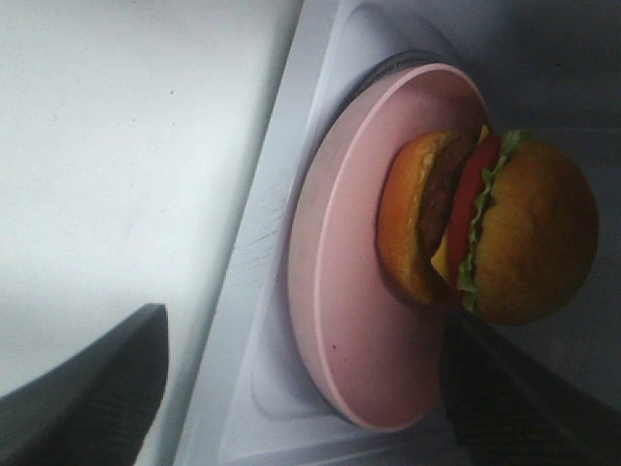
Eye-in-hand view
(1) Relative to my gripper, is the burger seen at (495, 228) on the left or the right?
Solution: right
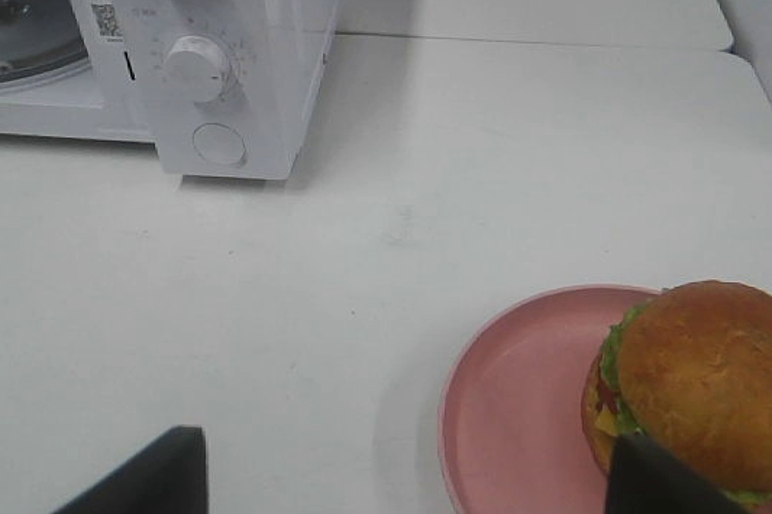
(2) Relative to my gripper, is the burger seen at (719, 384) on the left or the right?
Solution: right
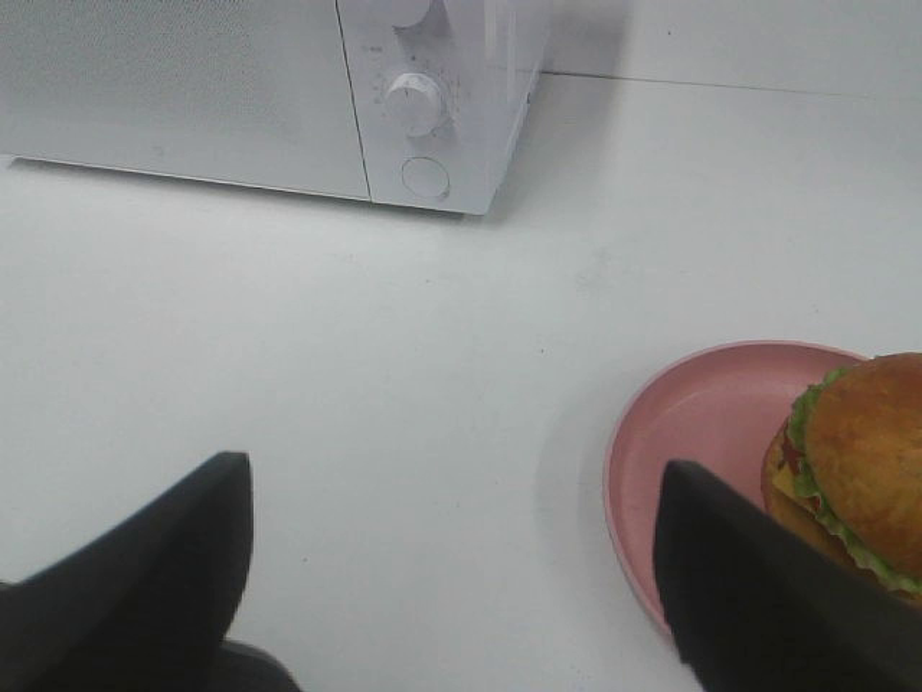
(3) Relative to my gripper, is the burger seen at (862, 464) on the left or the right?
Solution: right
